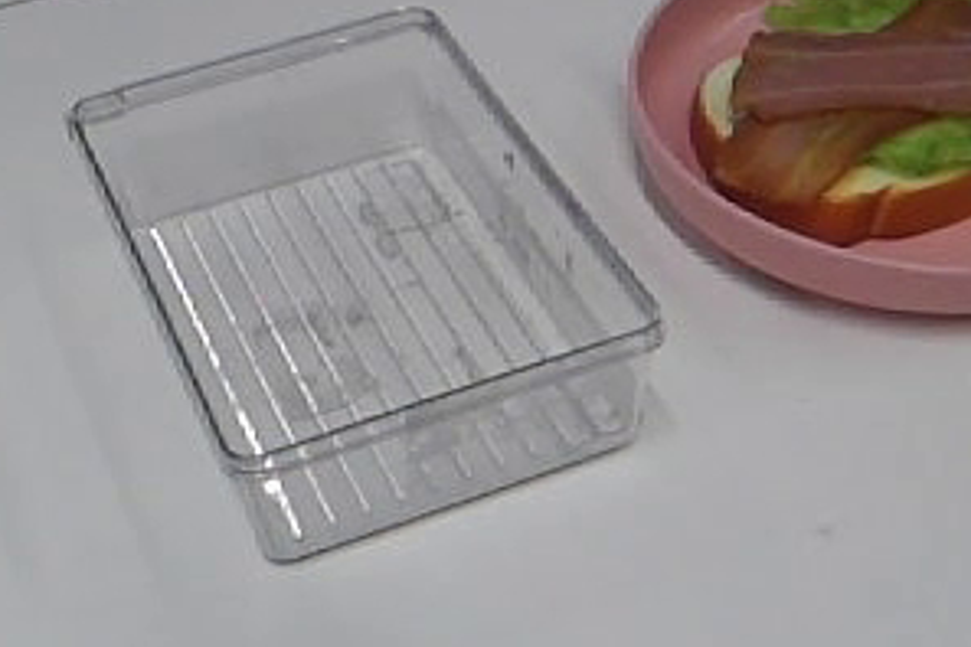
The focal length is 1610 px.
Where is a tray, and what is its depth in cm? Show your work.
Position in the image: (364, 279)
Opposite edges: (178, 354), (558, 178)
Apparent span = √((558 - 178)² + (354 - 178)²) = 419 px
Actual span ≈ 13.6 cm
Depth = focal length × actual span / apparent span = 1610 × 13.6 / 419 = 52.3 cm
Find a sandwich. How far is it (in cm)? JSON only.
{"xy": [920, 96], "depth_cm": 54.7}
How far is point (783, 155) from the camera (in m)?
0.540
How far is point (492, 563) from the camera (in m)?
0.468
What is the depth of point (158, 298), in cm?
48.6
